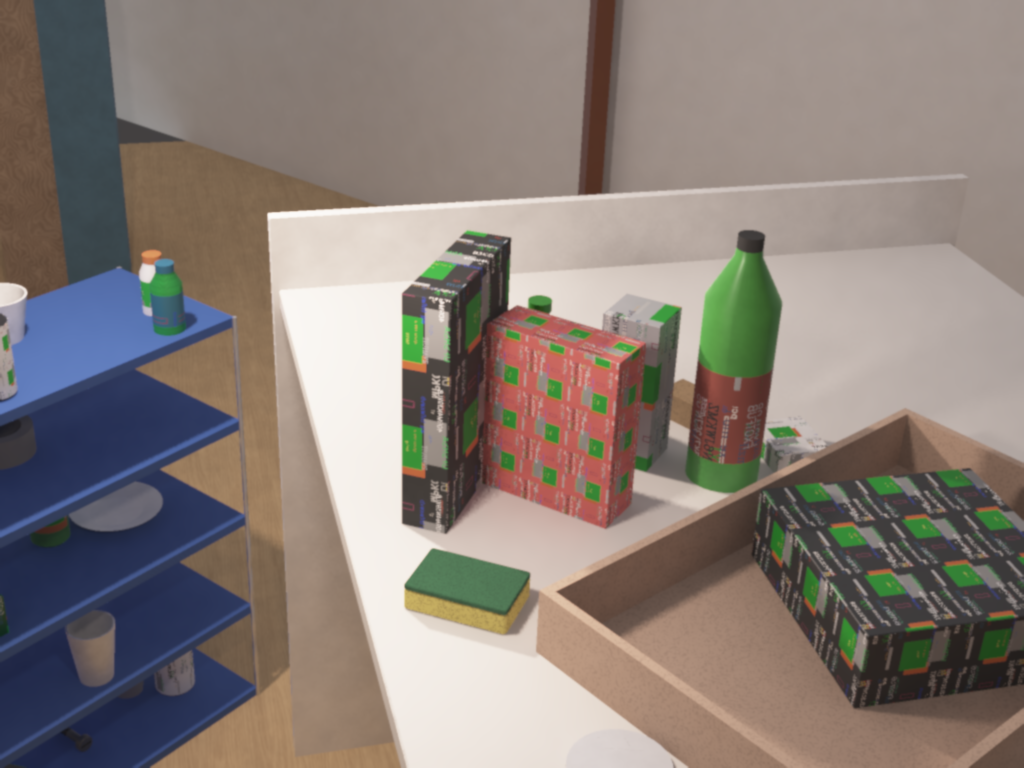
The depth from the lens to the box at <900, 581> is 1.35 meters.
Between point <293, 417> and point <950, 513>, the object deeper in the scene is point <293, 417>.
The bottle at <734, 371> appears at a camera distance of 1.57 meters.
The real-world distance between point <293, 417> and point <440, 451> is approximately 0.76 meters.
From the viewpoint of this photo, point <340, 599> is 2.41 meters away.
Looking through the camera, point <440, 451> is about 1.50 meters away.
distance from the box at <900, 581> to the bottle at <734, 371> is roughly 0.33 meters
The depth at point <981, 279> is 2.25 meters.
